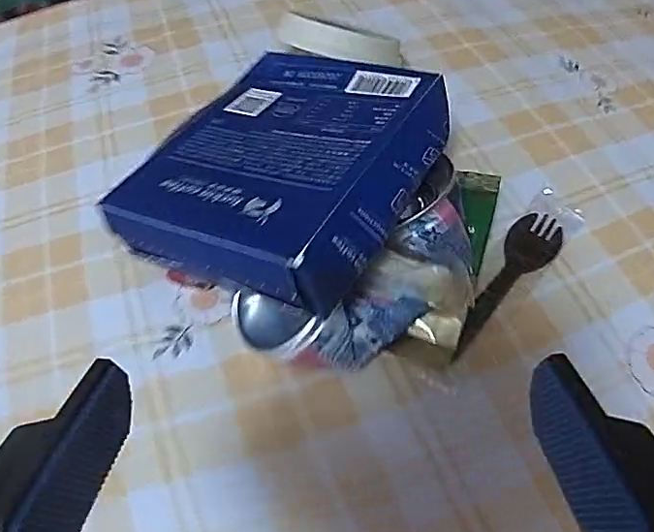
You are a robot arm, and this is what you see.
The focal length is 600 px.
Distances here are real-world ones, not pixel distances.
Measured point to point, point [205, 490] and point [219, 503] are 0.8 centimetres apart.
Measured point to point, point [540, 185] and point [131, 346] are 24.1 centimetres apart.
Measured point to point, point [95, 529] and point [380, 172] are 19.4 centimetres apart.
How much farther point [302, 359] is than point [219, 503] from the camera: 4.0 centimetres.
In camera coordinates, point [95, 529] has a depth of 21.9 centimetres.
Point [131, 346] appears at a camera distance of 27.2 centimetres.
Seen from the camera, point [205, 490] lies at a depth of 23.2 centimetres.
